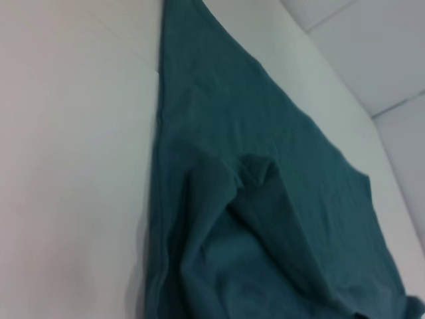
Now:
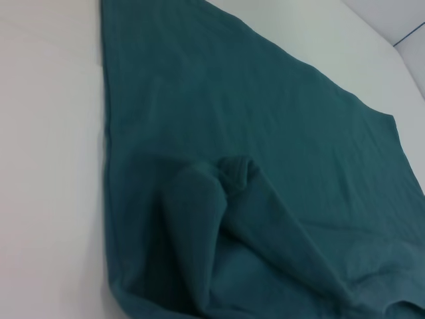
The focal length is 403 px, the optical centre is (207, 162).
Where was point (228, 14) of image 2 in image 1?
[251, 57]
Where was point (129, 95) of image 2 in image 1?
[176, 95]
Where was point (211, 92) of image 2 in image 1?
[234, 112]
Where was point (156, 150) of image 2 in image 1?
[192, 142]
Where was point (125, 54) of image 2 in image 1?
[176, 63]
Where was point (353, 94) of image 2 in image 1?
[339, 150]
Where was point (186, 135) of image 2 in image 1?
[214, 138]
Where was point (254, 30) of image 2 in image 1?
[269, 75]
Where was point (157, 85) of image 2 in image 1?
[196, 94]
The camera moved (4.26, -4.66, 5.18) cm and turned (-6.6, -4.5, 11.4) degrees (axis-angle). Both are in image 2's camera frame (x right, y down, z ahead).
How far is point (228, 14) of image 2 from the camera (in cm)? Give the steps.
Match in image 1: (251, 57)
Lens distortion: small
Without the rotation = (251, 57) rotated by (6.6, 4.5, -11.4) degrees = (258, -6)
Shift in x = 258 - 228 = 30 px
Pixels from centre = 258 - 207 = 51 px
Depth = (focal length * move right - pixels from centre * move ahead) / shift = (403 * 4.26 - 51 * 5.18) / 30 = (1716.78 - 264.18) / 30 = 1452.6 / 30 = 48.4 cm
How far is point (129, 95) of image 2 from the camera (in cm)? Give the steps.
Match in image 1: (176, 95)
Lens distortion: small
Without the rotation = (176, 95) rotated by (6.6, 4.5, -11.4) degrees = (190, 51)
Shift in x = 190 - 129 = 61 px
Pixels from centre = 190 - 207 = -17 px
Depth = (focal length * move right - pixels from centre * move ahead) / shift = (403 * 4.26 - (-17) * 5.18) / 61 = (1716.78 - (-88.06)) / 61 = 1804.84 / 61 = 29.6 cm
